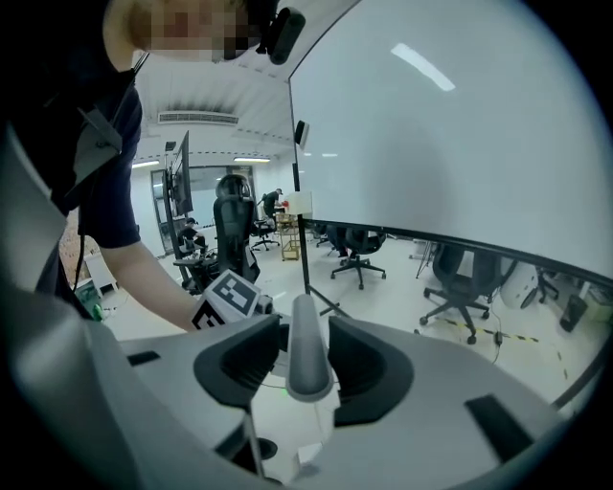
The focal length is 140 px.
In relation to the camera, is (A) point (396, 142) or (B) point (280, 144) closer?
(A) point (396, 142)

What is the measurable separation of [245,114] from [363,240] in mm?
3298

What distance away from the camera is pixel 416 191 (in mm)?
285

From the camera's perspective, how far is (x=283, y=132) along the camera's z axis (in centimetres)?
337.6

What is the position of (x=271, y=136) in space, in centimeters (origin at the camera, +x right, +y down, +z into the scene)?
(-93.8, -297.6, 346.4)

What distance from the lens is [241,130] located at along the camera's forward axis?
113.40 inches

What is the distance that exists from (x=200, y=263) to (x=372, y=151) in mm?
1102

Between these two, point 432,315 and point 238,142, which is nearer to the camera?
point 432,315

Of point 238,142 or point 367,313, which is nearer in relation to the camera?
point 367,313

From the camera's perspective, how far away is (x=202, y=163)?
3.56m

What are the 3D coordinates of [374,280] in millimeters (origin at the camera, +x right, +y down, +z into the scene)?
(815, 450, 1559)

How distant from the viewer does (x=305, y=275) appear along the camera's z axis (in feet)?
3.05

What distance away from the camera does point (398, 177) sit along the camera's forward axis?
313 millimetres

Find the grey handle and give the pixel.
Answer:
(308, 354)

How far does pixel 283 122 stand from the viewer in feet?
9.39

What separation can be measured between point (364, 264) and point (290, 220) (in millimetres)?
1394

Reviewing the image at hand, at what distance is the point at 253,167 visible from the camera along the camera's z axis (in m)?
4.19

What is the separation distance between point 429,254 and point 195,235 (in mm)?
4558
